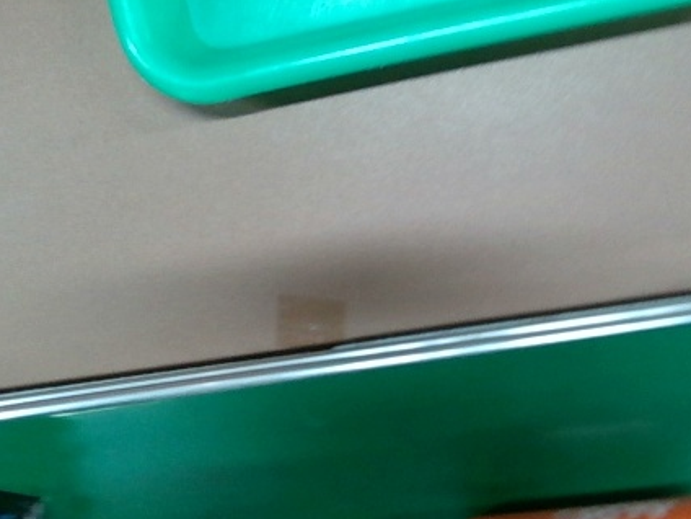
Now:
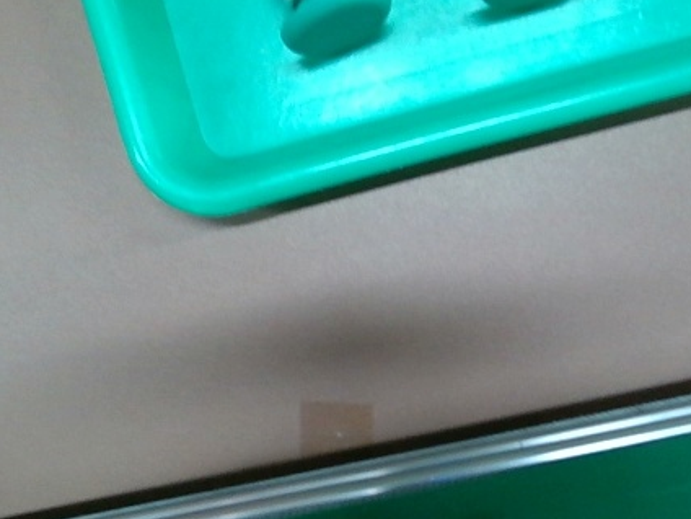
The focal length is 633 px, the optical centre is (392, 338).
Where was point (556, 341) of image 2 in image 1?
[524, 250]
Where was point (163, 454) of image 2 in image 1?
[146, 337]
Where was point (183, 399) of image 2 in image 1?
[166, 285]
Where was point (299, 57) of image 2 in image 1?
out of view
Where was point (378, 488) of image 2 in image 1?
[341, 365]
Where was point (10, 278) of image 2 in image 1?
[2, 157]
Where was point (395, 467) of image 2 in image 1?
[359, 349]
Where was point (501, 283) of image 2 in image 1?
[475, 190]
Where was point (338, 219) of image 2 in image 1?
[322, 117]
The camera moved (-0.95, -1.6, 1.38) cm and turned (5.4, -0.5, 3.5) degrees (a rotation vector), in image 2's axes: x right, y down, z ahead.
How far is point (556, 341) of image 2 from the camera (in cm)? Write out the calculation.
In image 1: (524, 250)
Lens distortion: small
Corrected for the turn = (524, 250) rotated by (-5.4, 0.5, -3.5) degrees = (525, 302)
Parallax in y = 302 - 341 = -39 px
Pixels from centre = 302 - 338 = -36 px
Depth = (focal length * move down - pixels from centre * move ahead) / parallax = (633 * (-1.6) - (-36) * 1.38) / (-39) = (-1012.8 - (-49.68)) / (-39) = -963.12 / (-39) = 24.7 cm
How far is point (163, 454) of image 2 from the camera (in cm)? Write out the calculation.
In image 1: (146, 337)
Lens distortion: small
Corrected for the turn = (146, 337) rotated by (-5.4, 0.5, -3.5) degrees = (153, 412)
Parallax in y = 412 - 454 = -42 px
Pixels from centre = 412 - 338 = 74 px
Depth = (focal length * move down - pixels from centre * move ahead) / parallax = (633 * (-1.6) - 74 * 1.38) / (-42) = (-1012.8 - 102.12) / (-42) = -1114.92 / (-42) = 26.5 cm
